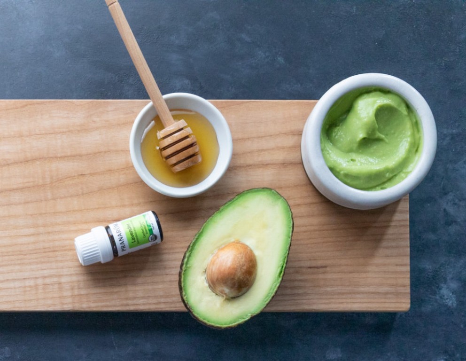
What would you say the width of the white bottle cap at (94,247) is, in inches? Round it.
about 1in

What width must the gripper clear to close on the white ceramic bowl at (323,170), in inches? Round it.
about 4in

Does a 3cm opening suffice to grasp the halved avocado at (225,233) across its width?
no

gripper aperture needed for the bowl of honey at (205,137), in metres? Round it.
about 0.07m

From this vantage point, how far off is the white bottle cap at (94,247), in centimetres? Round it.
about 50cm

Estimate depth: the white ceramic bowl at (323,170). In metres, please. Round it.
about 0.48m

